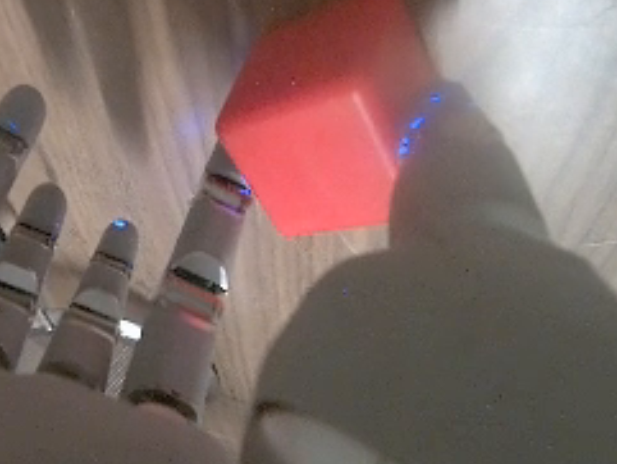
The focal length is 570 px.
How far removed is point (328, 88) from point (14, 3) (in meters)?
0.122

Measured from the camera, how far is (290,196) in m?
0.149

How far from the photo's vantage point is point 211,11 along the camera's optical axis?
0.170 meters

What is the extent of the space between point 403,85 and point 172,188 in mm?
115

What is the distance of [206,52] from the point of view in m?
0.179

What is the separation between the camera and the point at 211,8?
16.9cm

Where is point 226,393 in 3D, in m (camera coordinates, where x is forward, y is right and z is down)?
(0.333, -0.048, 0.087)

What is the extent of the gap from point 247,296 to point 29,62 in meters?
0.133

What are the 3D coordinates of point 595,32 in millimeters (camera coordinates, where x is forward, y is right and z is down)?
(160, 63, -43)

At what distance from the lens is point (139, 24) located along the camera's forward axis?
176mm

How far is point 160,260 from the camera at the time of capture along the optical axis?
0.856ft

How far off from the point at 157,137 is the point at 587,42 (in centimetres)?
12.7

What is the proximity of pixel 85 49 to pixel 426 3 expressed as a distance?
0.349 feet

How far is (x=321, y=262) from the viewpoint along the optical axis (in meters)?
0.236

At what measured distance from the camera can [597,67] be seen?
166 mm

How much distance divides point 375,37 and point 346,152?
0.078 ft

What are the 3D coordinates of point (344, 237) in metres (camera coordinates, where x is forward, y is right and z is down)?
(0.221, 0.011, 0.002)

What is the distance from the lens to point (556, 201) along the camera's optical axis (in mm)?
196
